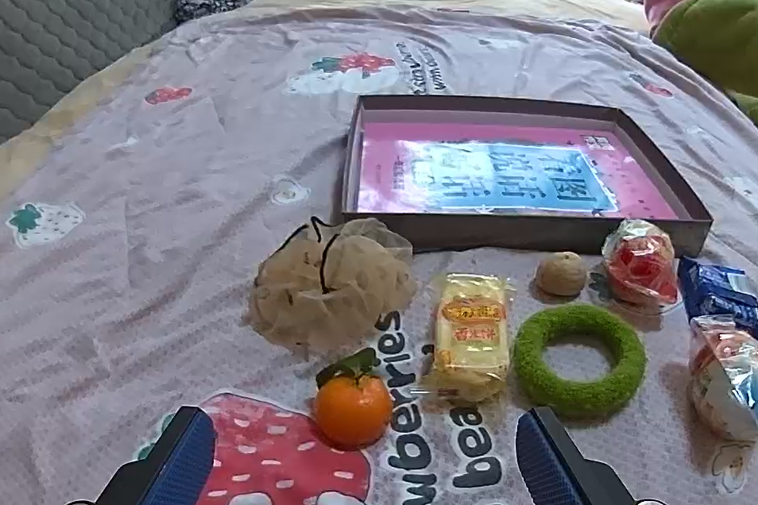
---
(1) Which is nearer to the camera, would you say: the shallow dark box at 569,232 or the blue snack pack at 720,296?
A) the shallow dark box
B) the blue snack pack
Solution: B
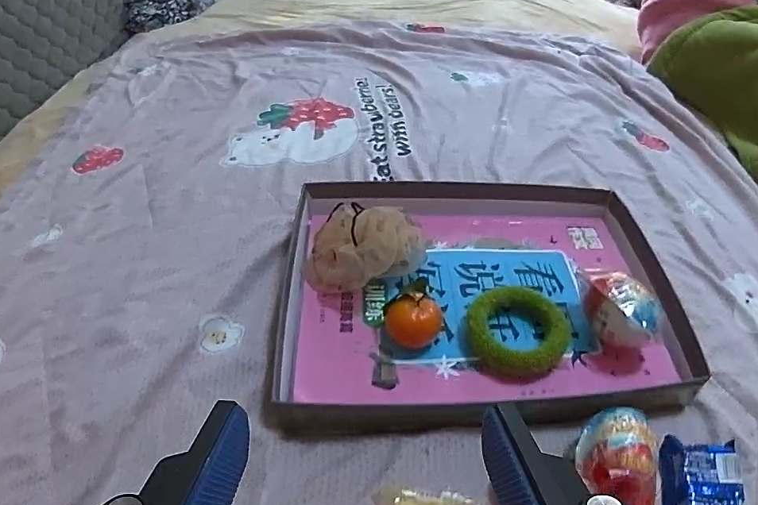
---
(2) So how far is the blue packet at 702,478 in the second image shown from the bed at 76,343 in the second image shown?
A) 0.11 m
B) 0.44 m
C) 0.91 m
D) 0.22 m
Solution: B
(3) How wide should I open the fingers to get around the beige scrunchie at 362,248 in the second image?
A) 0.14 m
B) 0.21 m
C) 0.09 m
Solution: C
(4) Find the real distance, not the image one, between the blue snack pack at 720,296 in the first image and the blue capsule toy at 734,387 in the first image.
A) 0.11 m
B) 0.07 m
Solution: A
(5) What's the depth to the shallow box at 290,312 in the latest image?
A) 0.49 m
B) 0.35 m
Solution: B
